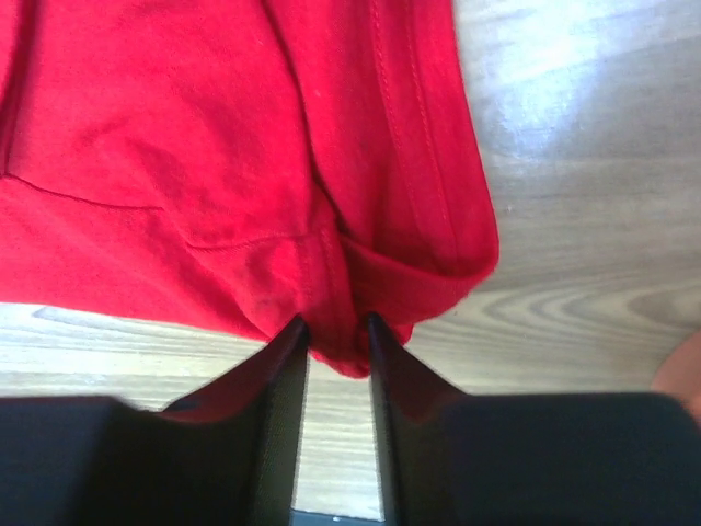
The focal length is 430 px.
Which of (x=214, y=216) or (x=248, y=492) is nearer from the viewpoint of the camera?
(x=248, y=492)

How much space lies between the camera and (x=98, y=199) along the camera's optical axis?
0.479 feet

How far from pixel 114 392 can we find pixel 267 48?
0.722 ft

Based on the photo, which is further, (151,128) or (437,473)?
(151,128)

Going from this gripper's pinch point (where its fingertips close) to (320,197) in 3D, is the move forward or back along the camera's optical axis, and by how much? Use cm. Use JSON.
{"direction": "back", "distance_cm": 1.9}

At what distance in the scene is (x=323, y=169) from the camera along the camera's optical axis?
0.124m

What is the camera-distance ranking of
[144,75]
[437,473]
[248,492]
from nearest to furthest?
1. [437,473]
2. [248,492]
3. [144,75]

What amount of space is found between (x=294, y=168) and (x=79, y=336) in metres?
0.167

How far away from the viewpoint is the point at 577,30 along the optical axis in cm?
10.0

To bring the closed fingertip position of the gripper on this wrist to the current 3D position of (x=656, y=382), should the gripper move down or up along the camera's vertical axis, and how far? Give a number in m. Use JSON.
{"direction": "down", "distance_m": 0.025}

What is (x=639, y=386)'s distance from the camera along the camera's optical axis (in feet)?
0.543

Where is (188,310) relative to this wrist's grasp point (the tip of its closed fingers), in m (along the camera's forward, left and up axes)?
(0.015, 0.057, 0.002)

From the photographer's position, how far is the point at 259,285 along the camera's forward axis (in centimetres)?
14.5

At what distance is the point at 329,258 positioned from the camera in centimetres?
13.4

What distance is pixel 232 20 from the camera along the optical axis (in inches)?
4.31

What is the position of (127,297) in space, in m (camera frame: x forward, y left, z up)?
(0.171, 0.091, -0.013)

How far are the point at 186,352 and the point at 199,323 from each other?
49mm

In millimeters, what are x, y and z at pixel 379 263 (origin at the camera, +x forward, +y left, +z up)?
(134, -8, 1)

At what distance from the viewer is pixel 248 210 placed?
135 millimetres

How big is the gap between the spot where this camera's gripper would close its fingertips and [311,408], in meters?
0.087

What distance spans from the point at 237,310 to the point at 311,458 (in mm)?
132

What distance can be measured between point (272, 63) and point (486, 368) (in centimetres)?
13.7

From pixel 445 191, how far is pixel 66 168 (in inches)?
4.89

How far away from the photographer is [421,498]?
0.175ft

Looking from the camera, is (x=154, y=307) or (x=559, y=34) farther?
(x=154, y=307)

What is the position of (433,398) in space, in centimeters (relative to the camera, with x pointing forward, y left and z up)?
(7.6, -1.4, -2.3)

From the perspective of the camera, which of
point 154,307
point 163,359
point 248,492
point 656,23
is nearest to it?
point 248,492
